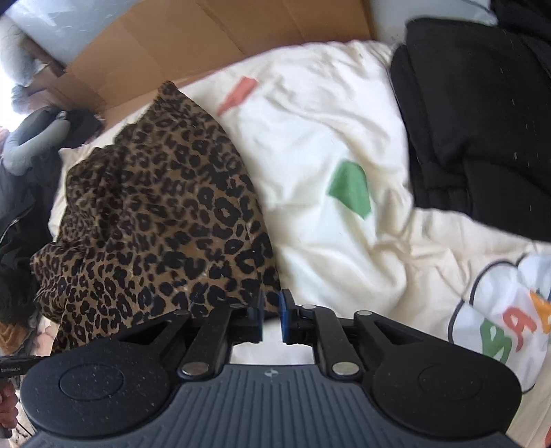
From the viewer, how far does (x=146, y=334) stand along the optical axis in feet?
0.251

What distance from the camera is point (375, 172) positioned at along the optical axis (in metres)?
0.222

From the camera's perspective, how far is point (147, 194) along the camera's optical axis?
329mm

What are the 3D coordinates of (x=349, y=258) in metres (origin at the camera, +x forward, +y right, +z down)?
(0.203, 0.064, 0.021)

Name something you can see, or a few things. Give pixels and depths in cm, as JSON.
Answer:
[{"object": "bed", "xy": [327, 145], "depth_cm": 24.2}]

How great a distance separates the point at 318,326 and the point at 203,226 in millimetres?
224

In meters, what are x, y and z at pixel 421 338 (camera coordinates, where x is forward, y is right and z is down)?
(0.068, 0.049, 0.034)

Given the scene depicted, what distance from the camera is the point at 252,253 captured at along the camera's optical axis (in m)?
0.243

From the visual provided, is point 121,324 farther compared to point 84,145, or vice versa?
point 84,145

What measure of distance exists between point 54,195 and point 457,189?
844 millimetres

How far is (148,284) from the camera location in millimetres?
287

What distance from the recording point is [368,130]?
0.240m

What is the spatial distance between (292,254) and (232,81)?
1.046 ft

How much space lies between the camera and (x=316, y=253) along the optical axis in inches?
8.86

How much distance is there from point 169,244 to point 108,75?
1.960ft

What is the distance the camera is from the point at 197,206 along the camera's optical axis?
297 millimetres

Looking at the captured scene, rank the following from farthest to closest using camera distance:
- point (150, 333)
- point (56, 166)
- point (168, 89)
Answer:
1. point (56, 166)
2. point (168, 89)
3. point (150, 333)
